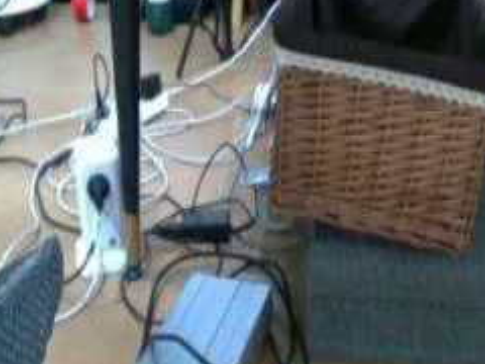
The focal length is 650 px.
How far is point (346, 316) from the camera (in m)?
0.938
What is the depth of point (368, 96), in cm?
87.8
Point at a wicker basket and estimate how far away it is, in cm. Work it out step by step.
Position in the image: (382, 148)
Endpoints: (277, 131), (484, 176)
Apparent size = sqrt((484 - 277)^2 + (176 - 131)^2) = 212 px
Real size: about 29.2 cm
Distance from the camera = focal length * real size / apparent size = 650 * 29.2 / 212 = 89.5 cm
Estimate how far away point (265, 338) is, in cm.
99.9
